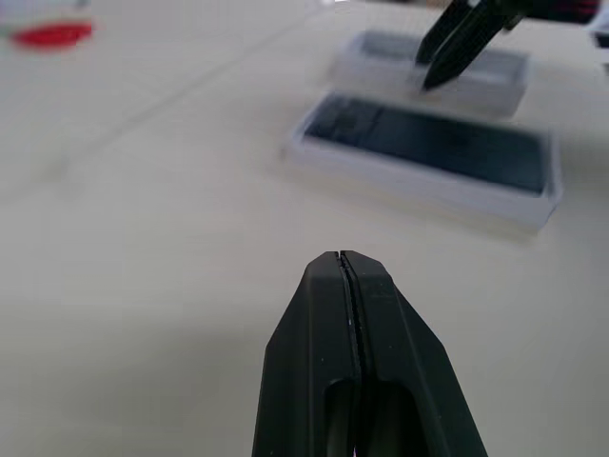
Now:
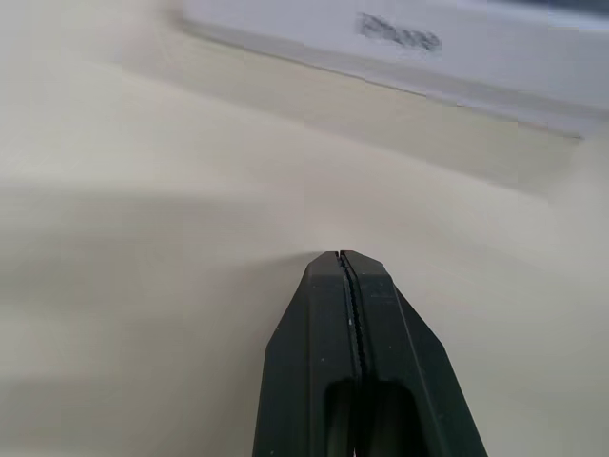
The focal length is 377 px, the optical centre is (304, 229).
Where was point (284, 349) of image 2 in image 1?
on the gripper
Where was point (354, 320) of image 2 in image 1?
on the gripper
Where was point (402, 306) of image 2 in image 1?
on the gripper
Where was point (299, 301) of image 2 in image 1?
on the gripper
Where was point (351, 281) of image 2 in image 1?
on the gripper
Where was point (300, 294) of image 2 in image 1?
on the gripper
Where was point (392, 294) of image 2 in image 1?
on the gripper
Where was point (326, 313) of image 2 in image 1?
on the gripper
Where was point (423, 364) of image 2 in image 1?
on the gripper
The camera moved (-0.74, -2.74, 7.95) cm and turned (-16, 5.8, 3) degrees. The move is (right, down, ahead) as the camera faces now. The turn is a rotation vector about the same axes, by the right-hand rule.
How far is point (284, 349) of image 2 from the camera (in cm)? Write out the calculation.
Match in image 1: it moves with the camera, so can't triangulate
Estimated depth: about 6.3 cm
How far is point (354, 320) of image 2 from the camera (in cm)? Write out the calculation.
Match in image 1: it moves with the camera, so can't triangulate
Estimated depth: about 6.6 cm
